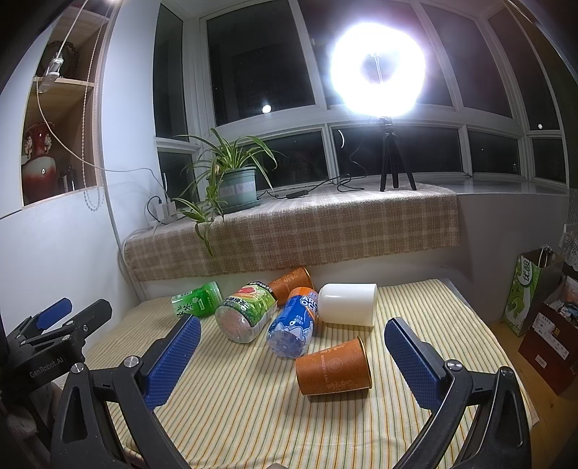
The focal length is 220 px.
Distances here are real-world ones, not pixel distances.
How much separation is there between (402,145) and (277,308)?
1.179m

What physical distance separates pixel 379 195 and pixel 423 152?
0.959 m

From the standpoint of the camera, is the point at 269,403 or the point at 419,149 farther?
the point at 419,149

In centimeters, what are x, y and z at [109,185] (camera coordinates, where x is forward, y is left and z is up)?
(51.5, 58.1, 21.0)

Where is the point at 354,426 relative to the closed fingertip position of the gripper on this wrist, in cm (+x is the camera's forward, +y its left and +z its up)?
(6.3, -7.4, -17.0)

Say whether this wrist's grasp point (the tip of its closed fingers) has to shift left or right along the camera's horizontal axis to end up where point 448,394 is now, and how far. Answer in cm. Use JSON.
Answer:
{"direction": "right", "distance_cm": 5.1}

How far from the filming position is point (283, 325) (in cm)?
31.3

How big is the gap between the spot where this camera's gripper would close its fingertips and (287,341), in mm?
205

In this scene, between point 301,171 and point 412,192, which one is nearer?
point 412,192

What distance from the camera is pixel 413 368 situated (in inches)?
2.88

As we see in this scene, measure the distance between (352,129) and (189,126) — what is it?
3.131ft

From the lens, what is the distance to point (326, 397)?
244 millimetres

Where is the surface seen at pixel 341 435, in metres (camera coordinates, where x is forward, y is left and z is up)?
(0.183, -0.059, -0.212)

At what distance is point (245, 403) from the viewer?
0.249 meters

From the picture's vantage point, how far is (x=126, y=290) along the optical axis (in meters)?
0.574

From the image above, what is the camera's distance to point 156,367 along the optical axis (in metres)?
0.065

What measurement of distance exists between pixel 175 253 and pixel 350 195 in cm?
47.8

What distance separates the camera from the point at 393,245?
1.542 feet

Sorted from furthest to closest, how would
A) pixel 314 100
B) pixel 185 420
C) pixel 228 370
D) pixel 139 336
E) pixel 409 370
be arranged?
pixel 314 100
pixel 139 336
pixel 228 370
pixel 185 420
pixel 409 370

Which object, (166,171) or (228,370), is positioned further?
(166,171)

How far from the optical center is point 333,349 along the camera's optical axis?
0.838ft

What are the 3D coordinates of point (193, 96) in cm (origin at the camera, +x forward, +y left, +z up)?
(101.8, 59.2, 94.1)

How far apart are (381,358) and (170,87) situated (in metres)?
1.627

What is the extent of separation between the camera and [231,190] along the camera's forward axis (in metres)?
0.595

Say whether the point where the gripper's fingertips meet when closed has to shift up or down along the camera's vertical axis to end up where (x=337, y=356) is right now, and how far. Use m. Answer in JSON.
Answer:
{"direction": "down", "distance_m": 0.089}

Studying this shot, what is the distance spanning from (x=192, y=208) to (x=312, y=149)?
91.8 cm

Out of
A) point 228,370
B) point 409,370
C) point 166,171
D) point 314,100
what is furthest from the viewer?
point 314,100
